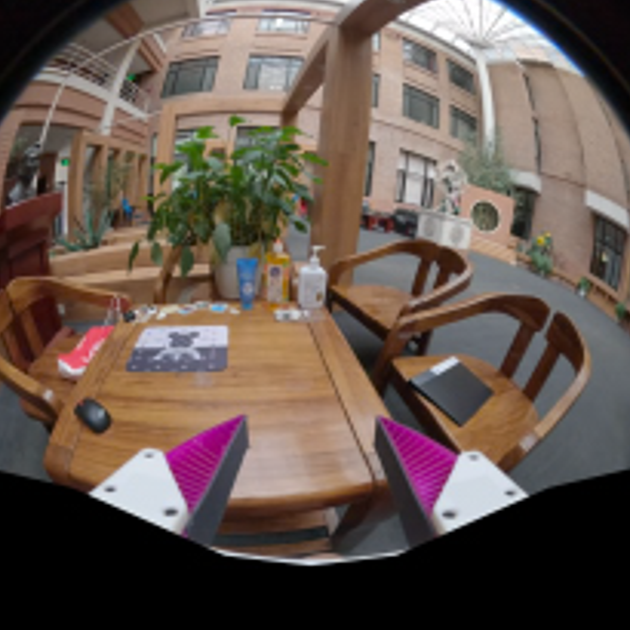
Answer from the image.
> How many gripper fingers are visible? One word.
Two
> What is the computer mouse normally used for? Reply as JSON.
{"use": "moving a cursor and clicking on a computer"}
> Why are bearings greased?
Grease reduces friction and wear between the moving parts.
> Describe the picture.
A gripper with magenta-lined fingers faces a wooden table holding a mouse, a mousepad, bottles and a potted plant, with wooden chairs around it in a large atrium.
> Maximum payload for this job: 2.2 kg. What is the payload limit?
The payload limit is 2.2 kg.
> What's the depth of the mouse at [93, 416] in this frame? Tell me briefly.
0.33 m.
